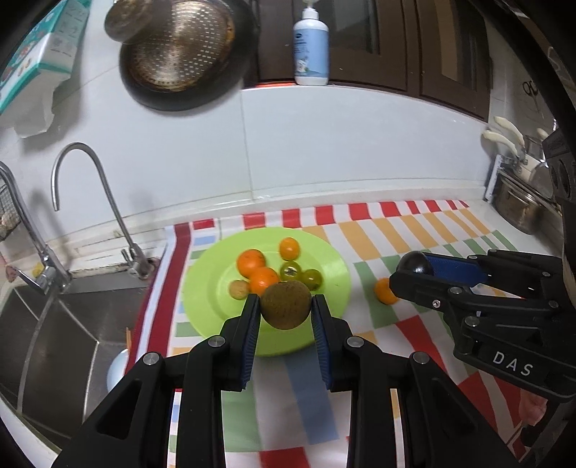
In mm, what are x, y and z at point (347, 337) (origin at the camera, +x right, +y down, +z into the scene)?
(26, 38, 83)

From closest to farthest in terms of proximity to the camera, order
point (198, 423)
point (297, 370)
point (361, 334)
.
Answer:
point (198, 423), point (297, 370), point (361, 334)

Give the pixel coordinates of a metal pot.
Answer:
(518, 208)

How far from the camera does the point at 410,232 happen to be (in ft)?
1.226

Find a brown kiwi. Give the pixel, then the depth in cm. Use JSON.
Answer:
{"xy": [286, 304], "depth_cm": 11.3}

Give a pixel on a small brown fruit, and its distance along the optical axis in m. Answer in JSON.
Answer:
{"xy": [239, 289], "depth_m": 0.257}

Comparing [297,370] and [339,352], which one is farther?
[297,370]

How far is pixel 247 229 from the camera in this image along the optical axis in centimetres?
39.8

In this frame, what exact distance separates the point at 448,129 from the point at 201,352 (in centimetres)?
59.3

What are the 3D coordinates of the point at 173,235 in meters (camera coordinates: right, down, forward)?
(-0.212, -0.018, 0.383)

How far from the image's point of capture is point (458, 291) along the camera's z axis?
88mm

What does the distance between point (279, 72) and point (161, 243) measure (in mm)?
397

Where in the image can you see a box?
(39, 50)

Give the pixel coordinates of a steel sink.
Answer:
(54, 331)

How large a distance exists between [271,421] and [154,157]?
41.3cm

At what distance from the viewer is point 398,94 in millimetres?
317

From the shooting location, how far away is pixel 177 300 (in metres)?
0.278

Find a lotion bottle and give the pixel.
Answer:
(311,47)

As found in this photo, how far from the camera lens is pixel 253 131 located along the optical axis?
1.076 feet

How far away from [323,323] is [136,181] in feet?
1.329

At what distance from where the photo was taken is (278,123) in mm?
325

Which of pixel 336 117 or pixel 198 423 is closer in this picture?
pixel 198 423

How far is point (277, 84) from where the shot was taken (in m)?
0.308
